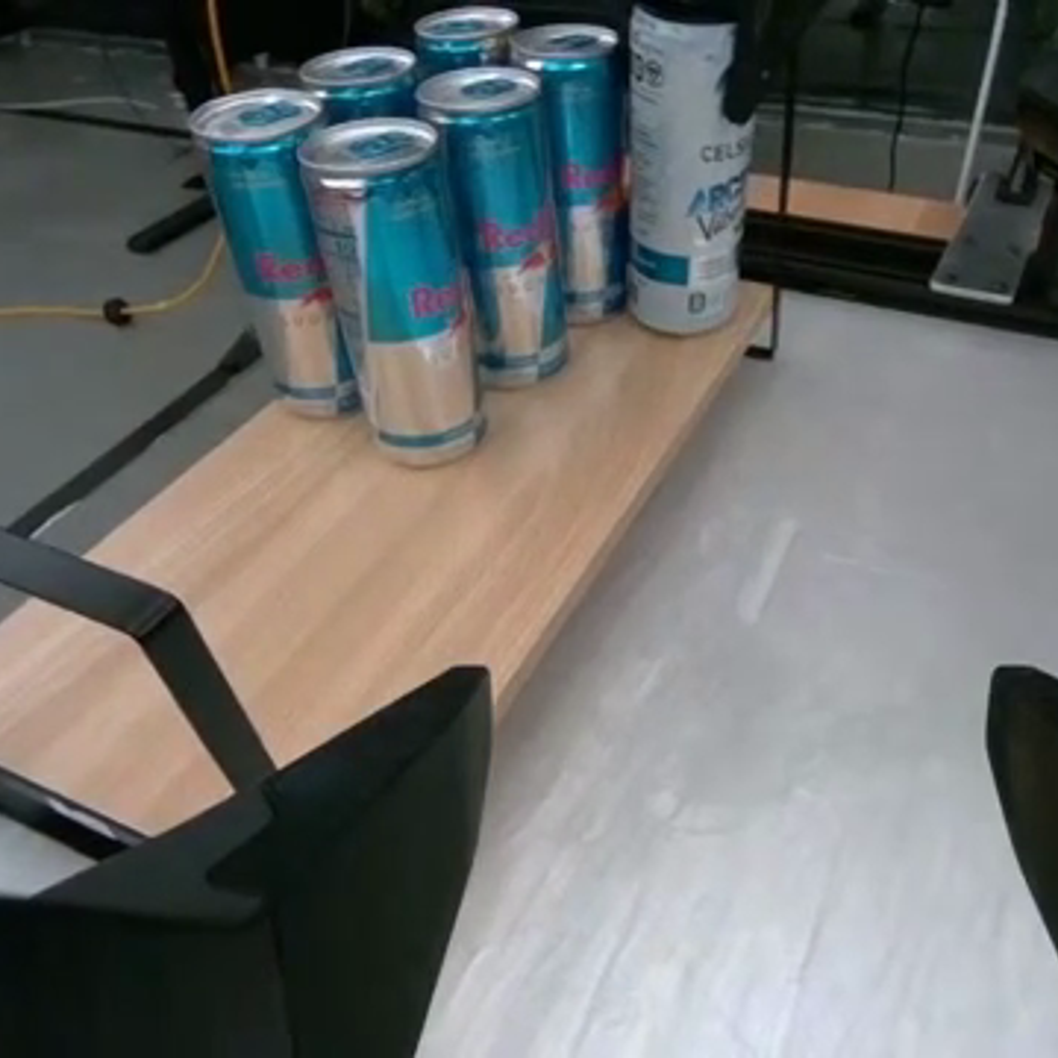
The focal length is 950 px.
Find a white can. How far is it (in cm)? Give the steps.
Location: (686, 142)
Edge pixels: (633, 170), (747, 170)
Apparent size = 747 - 633 = 114 px
Physical size ~ 5.3 cm
Distance from the camera = focal length * physical size / apparent size = 950 * 5.3 / 114 = 44.2 cm
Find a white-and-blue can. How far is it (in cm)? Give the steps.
Location: (257, 121)
Edge pixels: (252, 93), (295, 410)
Apparent size = sqrt((295 - 252)**2 + (410 - 93)**2) = 320 px
Physical size ~ 13.2 cm
Distance from the camera = focal length * physical size / apparent size = 950 * 13.2 / 320 = 39.2 cm
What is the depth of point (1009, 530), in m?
0.44
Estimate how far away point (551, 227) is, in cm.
42.3
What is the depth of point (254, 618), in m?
0.35
